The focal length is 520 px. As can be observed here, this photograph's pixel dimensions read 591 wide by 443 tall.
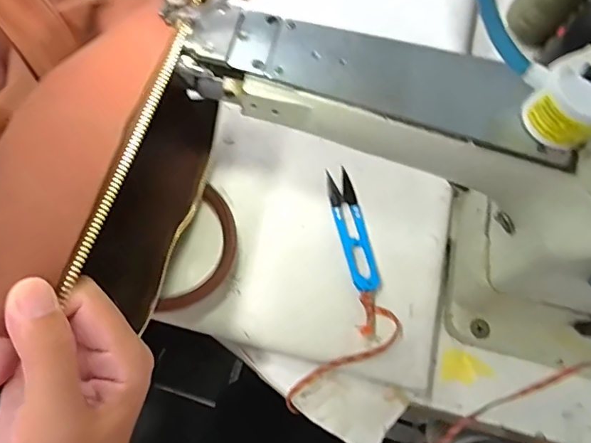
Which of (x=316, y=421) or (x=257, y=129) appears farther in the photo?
(x=257, y=129)

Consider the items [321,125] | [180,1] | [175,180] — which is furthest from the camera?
[175,180]

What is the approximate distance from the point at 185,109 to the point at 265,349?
0.639 feet

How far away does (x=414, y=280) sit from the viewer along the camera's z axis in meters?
0.40

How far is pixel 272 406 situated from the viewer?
0.49 metres

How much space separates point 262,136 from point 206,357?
64.7 centimetres

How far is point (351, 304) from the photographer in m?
0.38

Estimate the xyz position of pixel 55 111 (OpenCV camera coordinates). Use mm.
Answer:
(-128, -59, 265)

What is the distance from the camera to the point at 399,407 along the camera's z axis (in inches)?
15.18

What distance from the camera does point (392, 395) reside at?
387 mm

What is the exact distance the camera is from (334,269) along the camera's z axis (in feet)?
1.27

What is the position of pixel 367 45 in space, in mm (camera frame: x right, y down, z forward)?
(40, -99, 301)

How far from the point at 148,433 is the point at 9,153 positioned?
0.84m

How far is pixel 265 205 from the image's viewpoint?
1.334 feet

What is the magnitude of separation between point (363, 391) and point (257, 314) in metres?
0.10

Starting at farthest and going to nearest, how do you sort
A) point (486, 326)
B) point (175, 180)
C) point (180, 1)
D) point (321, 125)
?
point (486, 326)
point (175, 180)
point (321, 125)
point (180, 1)

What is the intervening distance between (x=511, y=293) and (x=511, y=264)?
0.084 ft

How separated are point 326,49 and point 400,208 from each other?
0.16 meters

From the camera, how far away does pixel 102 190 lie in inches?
9.38

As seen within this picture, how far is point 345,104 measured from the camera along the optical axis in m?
0.29

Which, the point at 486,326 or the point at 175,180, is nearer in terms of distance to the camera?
the point at 175,180

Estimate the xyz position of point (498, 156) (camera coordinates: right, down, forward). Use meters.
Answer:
(0.108, -0.035, 0.294)

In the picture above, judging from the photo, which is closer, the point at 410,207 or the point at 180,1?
the point at 180,1
